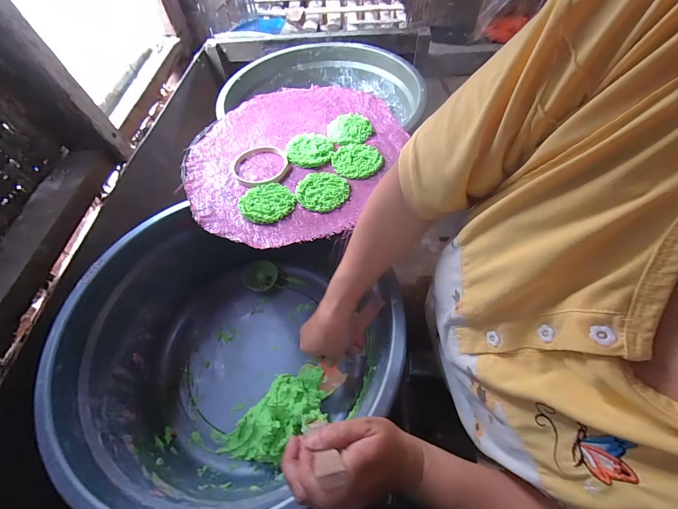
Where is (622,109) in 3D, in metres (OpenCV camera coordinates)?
(0.146, -0.074, 0.158)

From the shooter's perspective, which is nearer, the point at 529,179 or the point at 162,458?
the point at 529,179

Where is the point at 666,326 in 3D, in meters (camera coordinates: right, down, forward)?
(0.182, 0.040, 0.170)

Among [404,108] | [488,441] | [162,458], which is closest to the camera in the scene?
[488,441]

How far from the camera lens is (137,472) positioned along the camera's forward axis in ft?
1.114

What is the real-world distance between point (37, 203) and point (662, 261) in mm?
764

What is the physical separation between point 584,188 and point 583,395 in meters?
0.133

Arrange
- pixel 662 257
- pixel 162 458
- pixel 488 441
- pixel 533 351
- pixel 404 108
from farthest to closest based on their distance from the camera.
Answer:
pixel 404 108 → pixel 162 458 → pixel 488 441 → pixel 533 351 → pixel 662 257

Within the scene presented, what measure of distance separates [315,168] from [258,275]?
0.227 meters

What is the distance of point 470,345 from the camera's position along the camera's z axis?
276 mm

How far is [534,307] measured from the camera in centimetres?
22.9

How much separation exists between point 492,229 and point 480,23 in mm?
832

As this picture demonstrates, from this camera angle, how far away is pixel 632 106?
0.507 ft

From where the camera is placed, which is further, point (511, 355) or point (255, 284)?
point (255, 284)

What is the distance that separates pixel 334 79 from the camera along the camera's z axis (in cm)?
77.4

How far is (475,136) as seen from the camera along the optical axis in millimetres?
230

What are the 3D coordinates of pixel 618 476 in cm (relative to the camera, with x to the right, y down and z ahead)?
(16.7, 13.2, 18.3)

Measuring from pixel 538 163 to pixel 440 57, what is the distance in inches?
31.20

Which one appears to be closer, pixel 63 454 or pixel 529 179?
pixel 529 179

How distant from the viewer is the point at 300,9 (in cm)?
91.7

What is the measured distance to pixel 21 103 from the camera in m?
0.489

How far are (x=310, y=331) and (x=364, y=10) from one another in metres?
0.984

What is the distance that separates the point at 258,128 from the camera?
0.554 meters
